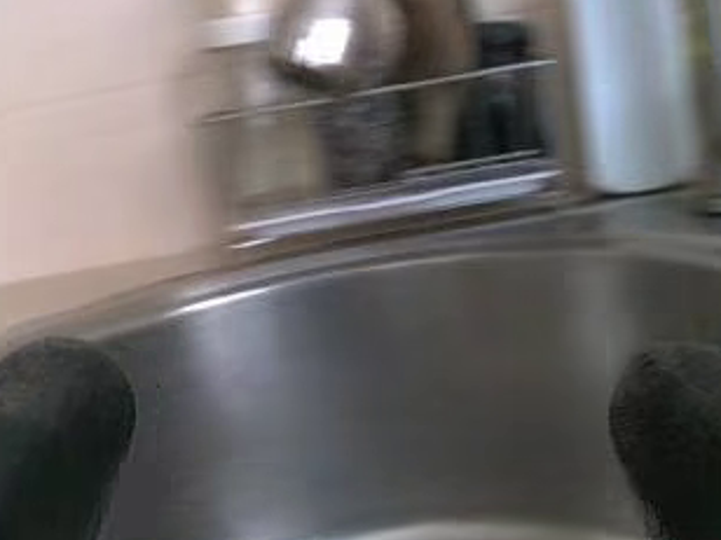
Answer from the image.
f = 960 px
Input: what depth is the spot at [43, 349] at
A: 95 mm
B: 56 mm
Output: A
Input: Length of the straight line joining the spot at [265, 405] and the spot at [197, 361]?
A: 72 mm
B: 45 mm
Output: B
Input: What distance is the spot at [389, 316] from the camera at?
A: 747 mm
B: 529 mm
C: 374 mm
D: 1055 mm
Output: B
Input: Range to the spot at [265, 405]?
A: 521 mm
B: 1066 mm
Output: A
Input: Estimate depth: the spot at [616, 337].
A: 1039 mm
B: 2247 mm
C: 222 mm
D: 480 mm
Output: D
Input: Tell me if the spot at [197, 361] is beyond 800 mm from the camera.
A: No
B: Yes
Output: A
Input: How much distance lies between the spot at [389, 316] and the spot at [427, 136], point to point?
A: 105 mm
B: 159 mm
Output: A
